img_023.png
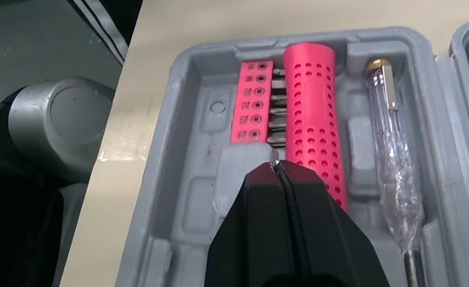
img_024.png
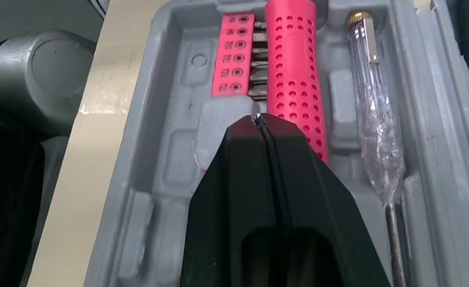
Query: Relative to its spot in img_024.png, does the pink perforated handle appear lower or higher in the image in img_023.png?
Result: Lower
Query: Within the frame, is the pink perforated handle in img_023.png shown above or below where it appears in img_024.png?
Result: Below
